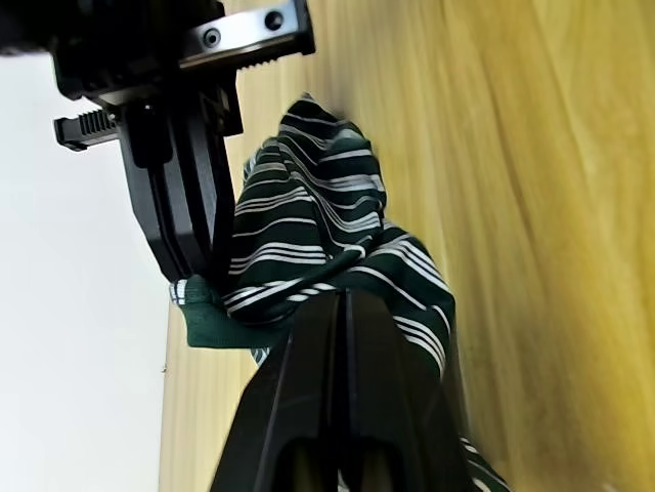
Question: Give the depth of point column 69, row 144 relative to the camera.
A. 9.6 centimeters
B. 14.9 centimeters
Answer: B

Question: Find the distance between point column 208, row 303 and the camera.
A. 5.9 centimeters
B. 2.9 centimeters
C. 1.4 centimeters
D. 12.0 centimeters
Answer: D

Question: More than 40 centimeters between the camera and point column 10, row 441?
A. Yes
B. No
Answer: A

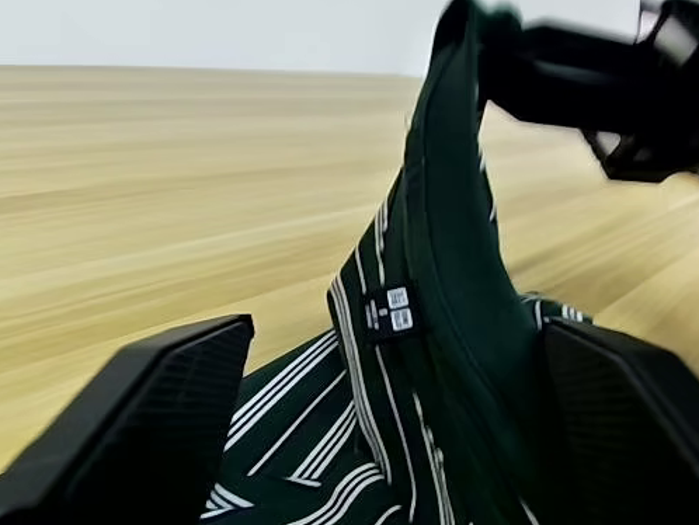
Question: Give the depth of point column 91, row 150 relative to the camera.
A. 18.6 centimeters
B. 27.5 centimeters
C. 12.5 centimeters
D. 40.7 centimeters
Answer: D

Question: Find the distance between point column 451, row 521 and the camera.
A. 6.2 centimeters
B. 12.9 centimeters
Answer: B

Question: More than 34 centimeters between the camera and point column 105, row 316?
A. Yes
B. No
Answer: B

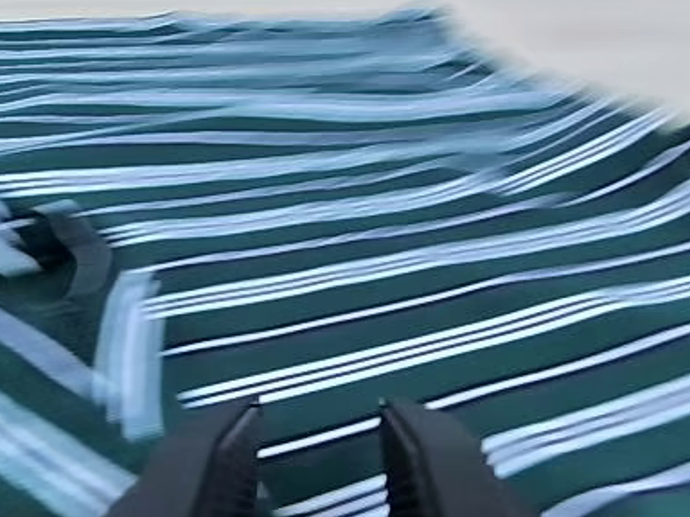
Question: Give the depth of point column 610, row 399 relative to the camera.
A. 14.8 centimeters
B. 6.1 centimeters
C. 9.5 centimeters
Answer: A

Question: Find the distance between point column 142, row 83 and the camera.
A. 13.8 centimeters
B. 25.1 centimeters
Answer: B

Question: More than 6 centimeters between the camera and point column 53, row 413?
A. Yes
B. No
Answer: A

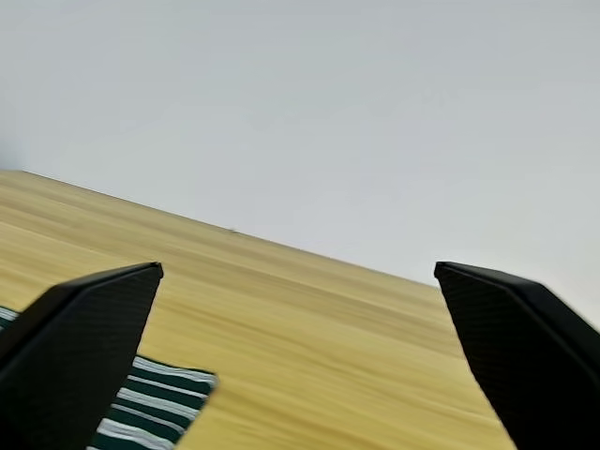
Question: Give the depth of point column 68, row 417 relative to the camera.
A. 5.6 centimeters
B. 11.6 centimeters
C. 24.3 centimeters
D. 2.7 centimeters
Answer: A

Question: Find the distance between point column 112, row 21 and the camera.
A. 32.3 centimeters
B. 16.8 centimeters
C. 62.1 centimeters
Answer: C

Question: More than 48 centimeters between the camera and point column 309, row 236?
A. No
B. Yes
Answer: B

